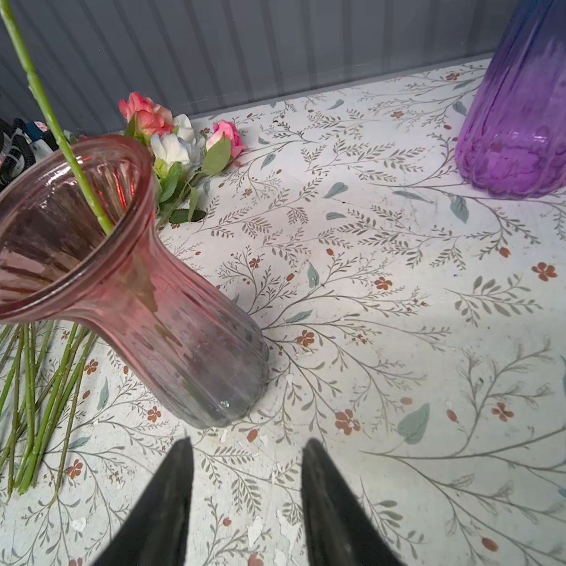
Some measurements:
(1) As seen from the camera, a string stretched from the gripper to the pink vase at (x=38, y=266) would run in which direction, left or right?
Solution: Left
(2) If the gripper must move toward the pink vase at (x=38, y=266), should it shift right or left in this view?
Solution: Left
